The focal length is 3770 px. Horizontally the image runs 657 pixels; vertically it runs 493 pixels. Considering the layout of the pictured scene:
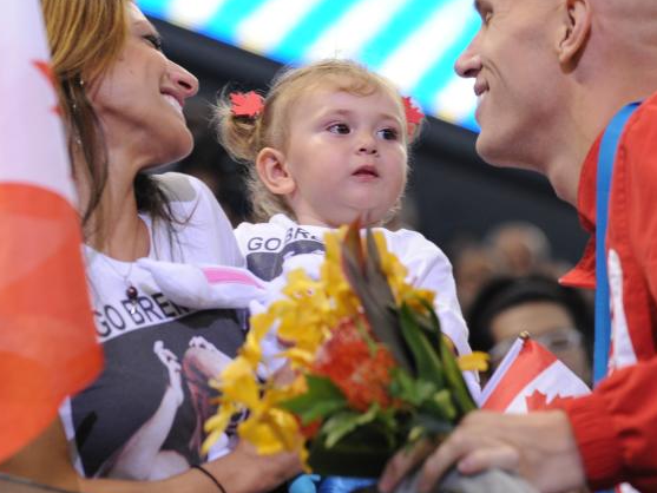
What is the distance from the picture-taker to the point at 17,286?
454 centimetres

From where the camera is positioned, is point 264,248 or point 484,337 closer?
point 264,248

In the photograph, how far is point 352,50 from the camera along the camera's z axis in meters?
16.9

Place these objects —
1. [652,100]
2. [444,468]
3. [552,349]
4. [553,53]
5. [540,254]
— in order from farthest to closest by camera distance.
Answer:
1. [540,254]
2. [552,349]
3. [553,53]
4. [652,100]
5. [444,468]

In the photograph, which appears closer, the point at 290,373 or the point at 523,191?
the point at 290,373

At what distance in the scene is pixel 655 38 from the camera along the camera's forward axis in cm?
616

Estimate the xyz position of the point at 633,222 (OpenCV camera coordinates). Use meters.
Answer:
(0.40, -0.03, 4.93)

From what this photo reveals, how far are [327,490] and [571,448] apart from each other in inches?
63.6

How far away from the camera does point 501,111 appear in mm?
6164

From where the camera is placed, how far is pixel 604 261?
527cm

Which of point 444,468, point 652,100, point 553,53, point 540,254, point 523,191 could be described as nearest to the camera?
point 444,468

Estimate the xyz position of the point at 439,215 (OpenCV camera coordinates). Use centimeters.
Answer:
(66, -18, 2230)

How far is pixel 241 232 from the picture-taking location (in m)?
6.88

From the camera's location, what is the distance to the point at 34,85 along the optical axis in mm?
4955

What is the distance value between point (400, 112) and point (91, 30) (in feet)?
4.48

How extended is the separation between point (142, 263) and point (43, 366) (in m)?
1.47

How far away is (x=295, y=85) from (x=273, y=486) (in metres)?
2.18

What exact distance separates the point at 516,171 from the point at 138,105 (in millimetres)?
14141

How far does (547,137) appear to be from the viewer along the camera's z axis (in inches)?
242

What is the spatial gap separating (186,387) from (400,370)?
57.1 inches

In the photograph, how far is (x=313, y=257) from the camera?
6.40 meters

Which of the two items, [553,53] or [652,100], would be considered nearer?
[652,100]

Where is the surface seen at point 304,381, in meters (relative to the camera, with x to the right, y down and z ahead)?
(-0.03, 0.16, 4.35)
